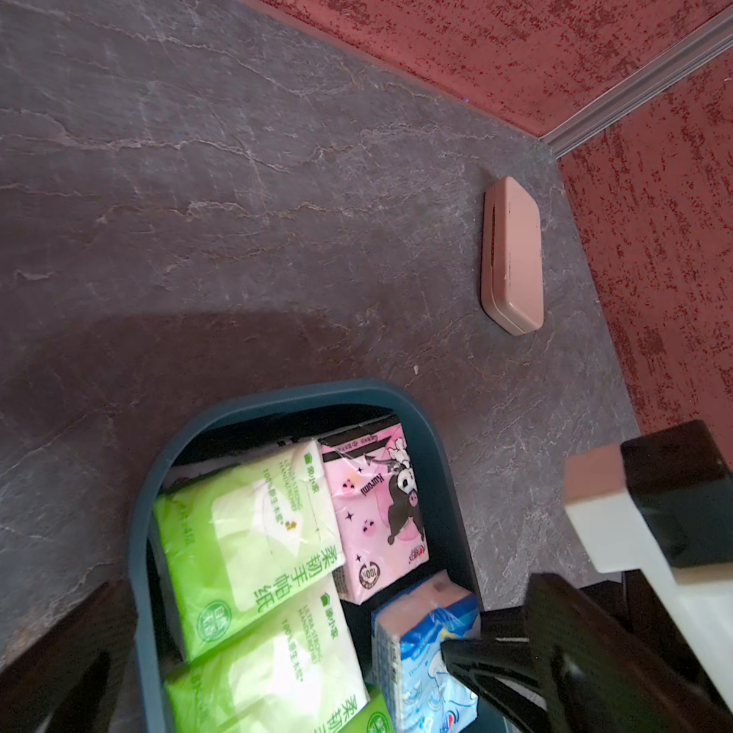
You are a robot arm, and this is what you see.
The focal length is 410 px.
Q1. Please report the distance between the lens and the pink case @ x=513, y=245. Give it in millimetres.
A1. From where the picture was taken, the pink case @ x=513, y=245 is about 423 mm away.

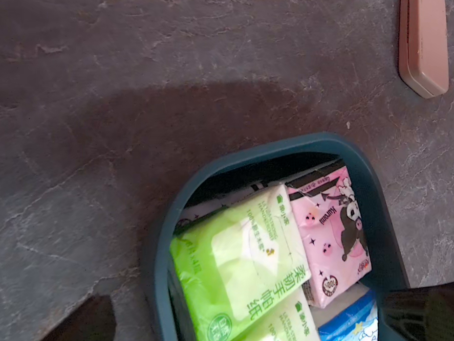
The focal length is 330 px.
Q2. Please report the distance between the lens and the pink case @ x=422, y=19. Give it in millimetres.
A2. From where the picture was taken, the pink case @ x=422, y=19 is about 425 mm away.

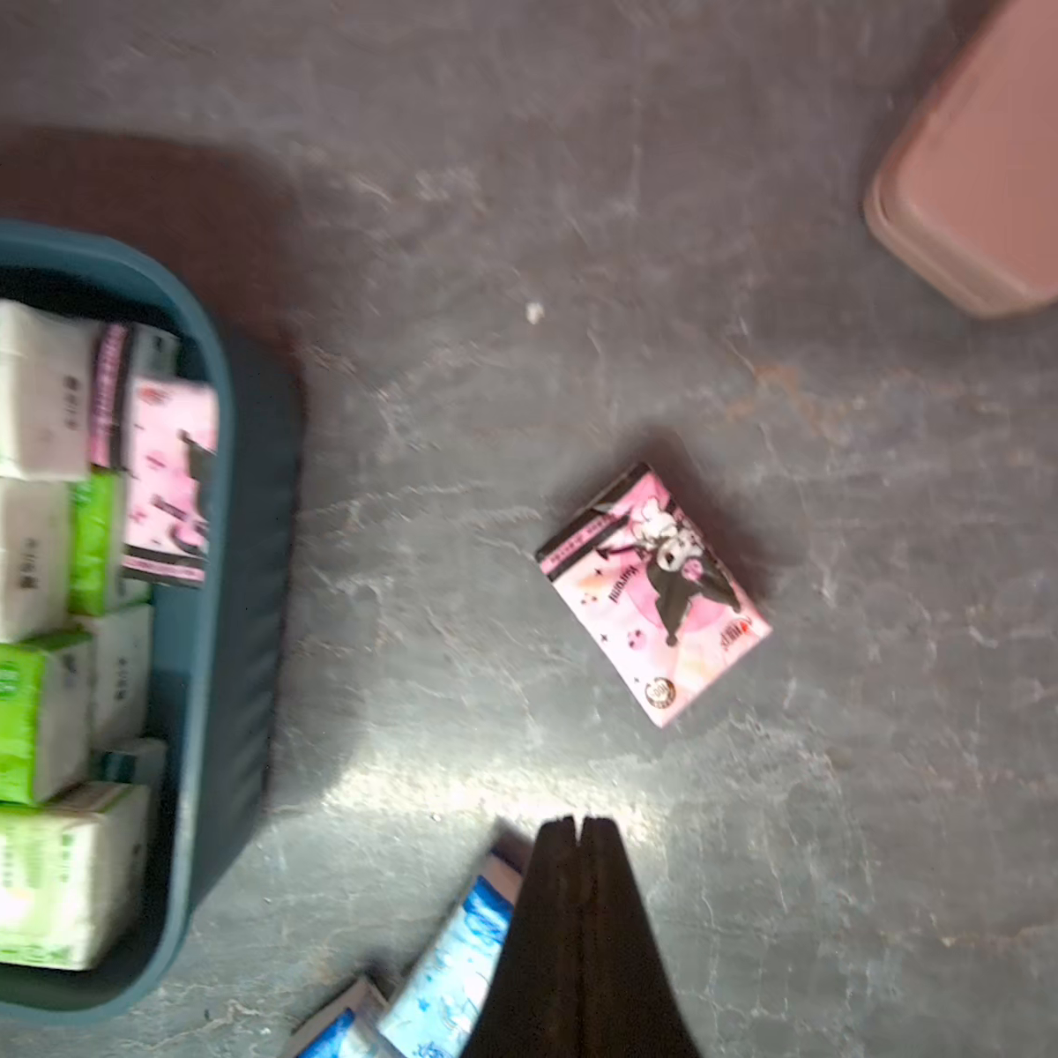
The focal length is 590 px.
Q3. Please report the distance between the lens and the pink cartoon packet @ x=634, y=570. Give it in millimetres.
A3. From where the picture was taken, the pink cartoon packet @ x=634, y=570 is about 211 mm away.

